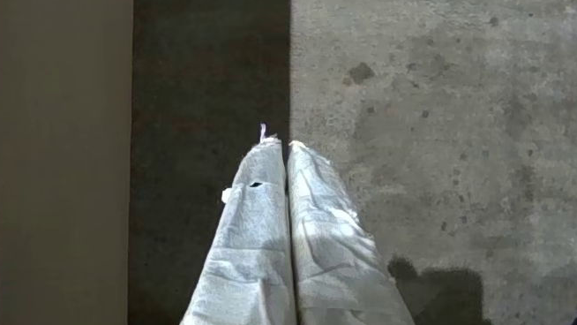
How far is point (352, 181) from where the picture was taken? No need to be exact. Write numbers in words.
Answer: Fifty-nine centimetres
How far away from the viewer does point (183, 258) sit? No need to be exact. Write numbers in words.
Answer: Fifty-eight centimetres
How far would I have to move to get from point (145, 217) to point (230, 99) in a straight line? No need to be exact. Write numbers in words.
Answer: Fifteen centimetres
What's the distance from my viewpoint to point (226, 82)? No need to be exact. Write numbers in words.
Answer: Fifty-nine centimetres
